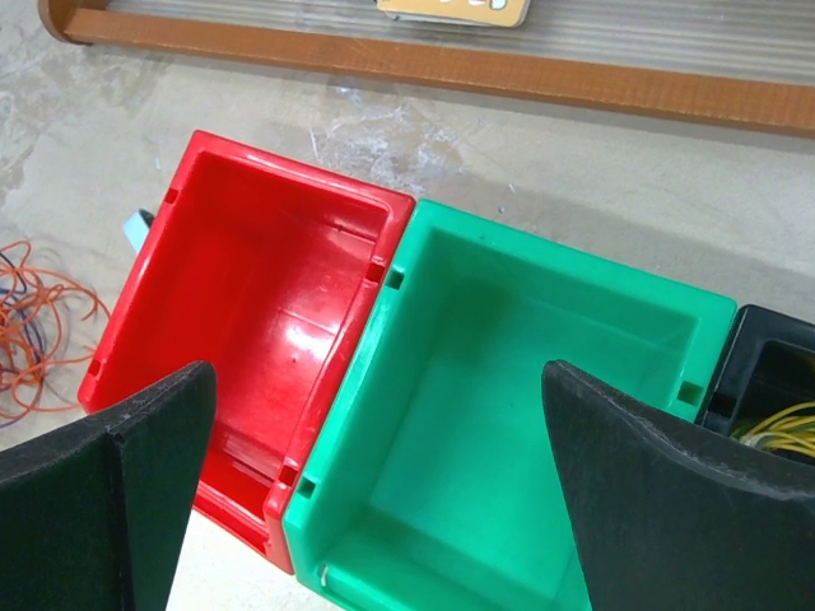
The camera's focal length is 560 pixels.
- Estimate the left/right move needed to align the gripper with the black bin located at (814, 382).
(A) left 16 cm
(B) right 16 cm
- (B) right 16 cm
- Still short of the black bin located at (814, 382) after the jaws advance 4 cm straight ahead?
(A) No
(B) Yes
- (A) No
